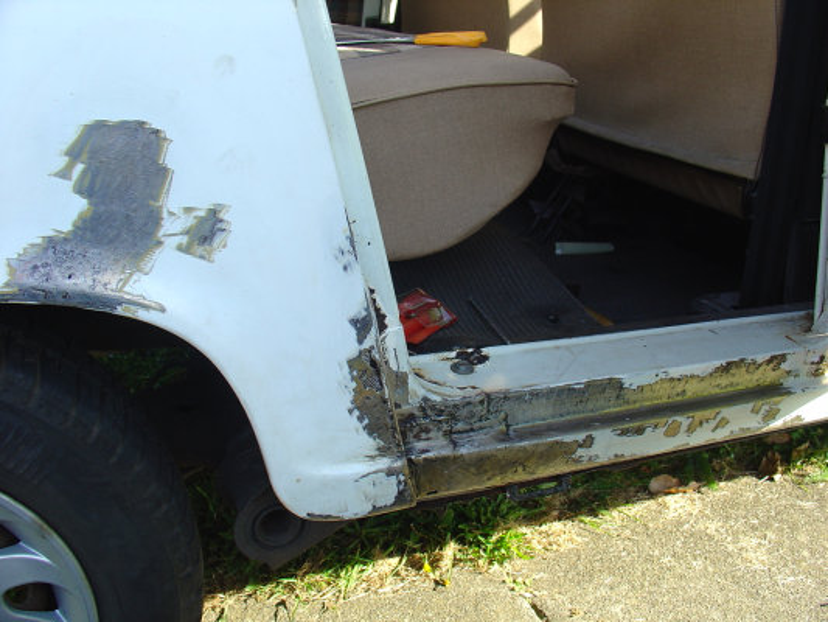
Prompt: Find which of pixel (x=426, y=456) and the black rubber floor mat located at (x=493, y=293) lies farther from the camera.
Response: the black rubber floor mat located at (x=493, y=293)

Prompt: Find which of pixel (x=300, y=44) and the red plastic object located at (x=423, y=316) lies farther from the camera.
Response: the red plastic object located at (x=423, y=316)

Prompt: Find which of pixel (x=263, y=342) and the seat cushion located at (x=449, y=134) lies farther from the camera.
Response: the seat cushion located at (x=449, y=134)

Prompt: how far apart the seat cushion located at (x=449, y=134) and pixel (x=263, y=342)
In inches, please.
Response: roughly 22.6 in

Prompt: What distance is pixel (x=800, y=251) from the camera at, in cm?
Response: roughly 172.8 cm

